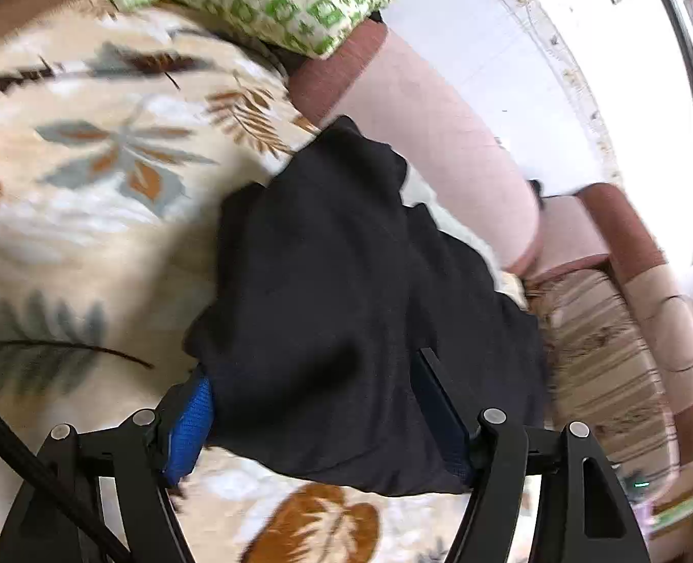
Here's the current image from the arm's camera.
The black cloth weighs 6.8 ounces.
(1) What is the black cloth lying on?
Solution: The black cloth is lying on a cream fabric with a leaf pattern.
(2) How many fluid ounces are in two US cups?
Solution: There are 16 US fluid ounces in two US cups.
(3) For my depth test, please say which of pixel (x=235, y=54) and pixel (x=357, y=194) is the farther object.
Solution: pixel (x=235, y=54)
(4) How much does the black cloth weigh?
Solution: The black cloth weighs 6.8 ounces.
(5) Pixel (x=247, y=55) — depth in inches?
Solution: roughly 15.0 inches
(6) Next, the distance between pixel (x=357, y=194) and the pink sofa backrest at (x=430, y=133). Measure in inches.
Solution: roughly 16.6 inches
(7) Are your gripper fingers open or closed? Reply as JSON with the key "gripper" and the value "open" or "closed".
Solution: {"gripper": "open"}
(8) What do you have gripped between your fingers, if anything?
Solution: Nothing is gripped.
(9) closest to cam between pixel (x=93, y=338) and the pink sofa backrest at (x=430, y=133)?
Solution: pixel (x=93, y=338)
